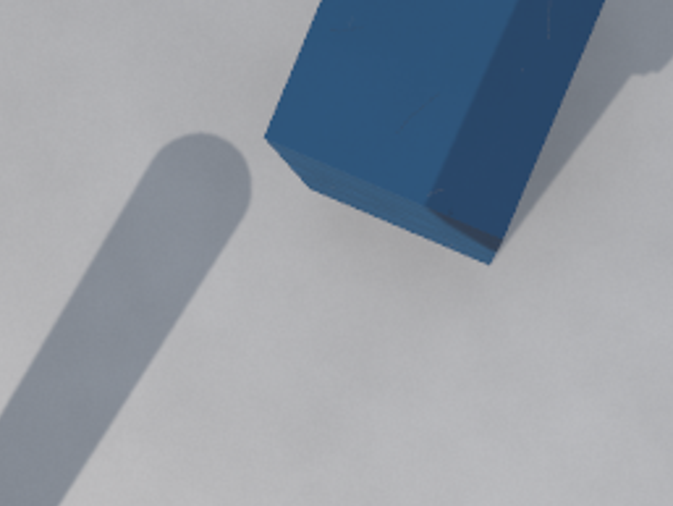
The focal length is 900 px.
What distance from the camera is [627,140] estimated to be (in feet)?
0.651

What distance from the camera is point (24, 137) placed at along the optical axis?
216mm

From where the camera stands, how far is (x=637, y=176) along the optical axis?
0.647ft

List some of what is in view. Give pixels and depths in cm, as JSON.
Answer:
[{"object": "block", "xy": [456, 19], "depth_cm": 15.5}]

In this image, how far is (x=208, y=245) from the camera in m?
0.208

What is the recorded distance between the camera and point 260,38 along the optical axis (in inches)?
8.31
